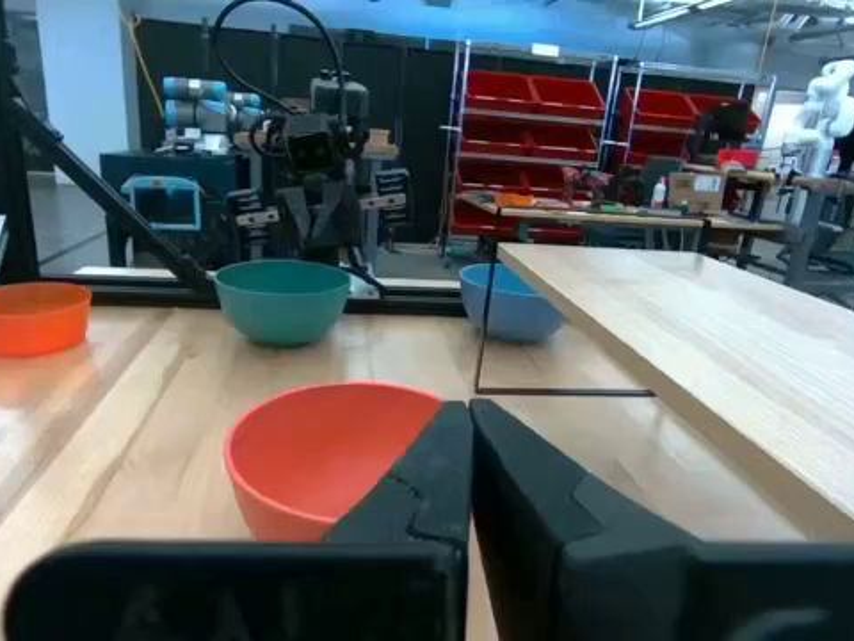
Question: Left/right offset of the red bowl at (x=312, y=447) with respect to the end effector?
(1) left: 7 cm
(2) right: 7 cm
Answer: 1

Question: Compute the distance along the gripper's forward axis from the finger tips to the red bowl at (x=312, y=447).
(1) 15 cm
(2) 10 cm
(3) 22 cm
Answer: 3

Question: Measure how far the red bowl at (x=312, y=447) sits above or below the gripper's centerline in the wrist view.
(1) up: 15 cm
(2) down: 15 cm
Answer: 2

